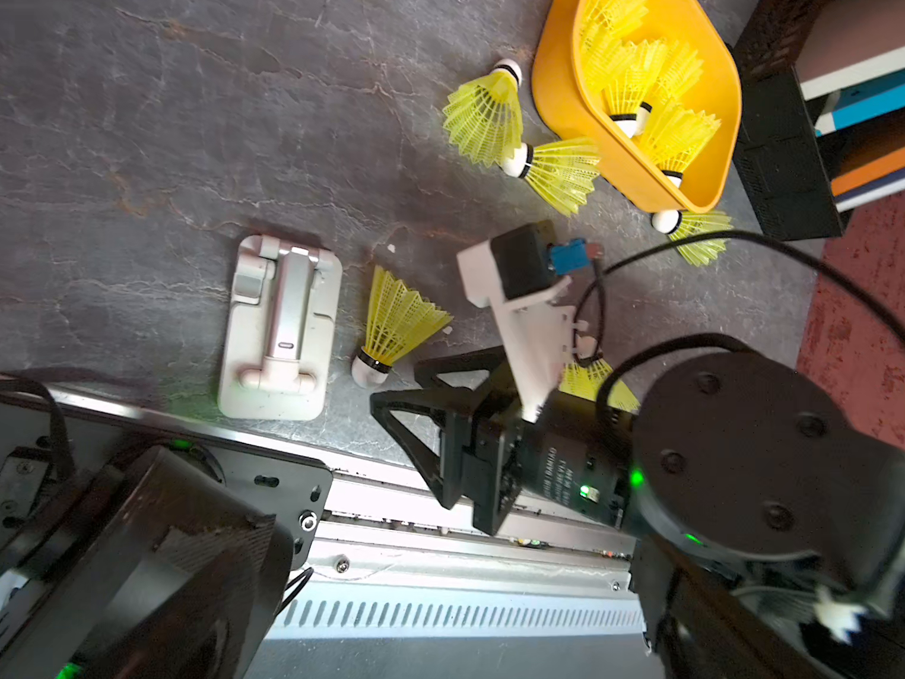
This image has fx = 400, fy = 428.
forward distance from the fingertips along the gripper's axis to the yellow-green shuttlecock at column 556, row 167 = 11.9 inches
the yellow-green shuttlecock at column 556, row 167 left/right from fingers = right 3.7 inches
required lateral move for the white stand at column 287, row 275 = left
